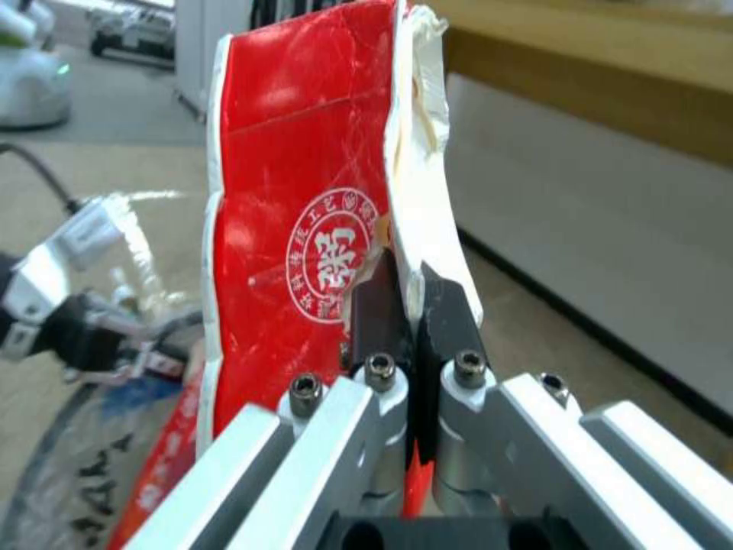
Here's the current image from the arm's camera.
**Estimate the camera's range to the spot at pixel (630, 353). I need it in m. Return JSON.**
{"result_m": 1.28}

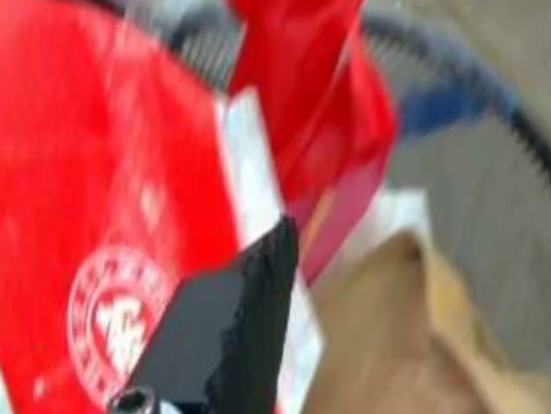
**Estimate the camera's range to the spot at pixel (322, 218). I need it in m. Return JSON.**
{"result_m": 0.21}

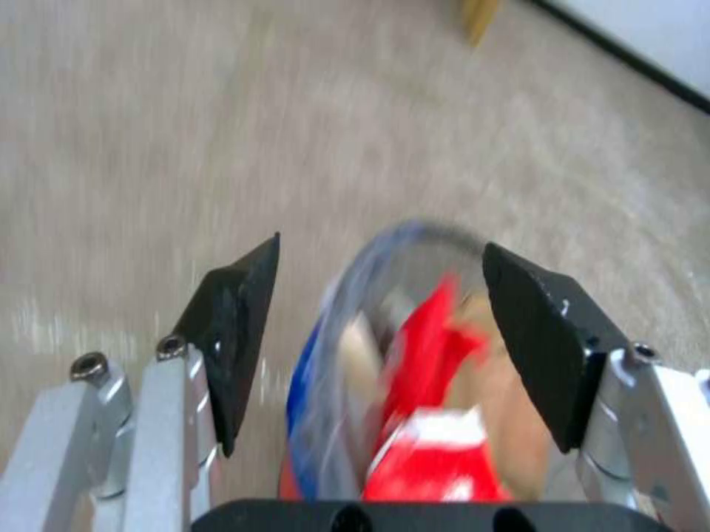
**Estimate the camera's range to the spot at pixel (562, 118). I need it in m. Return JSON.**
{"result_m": 1.15}

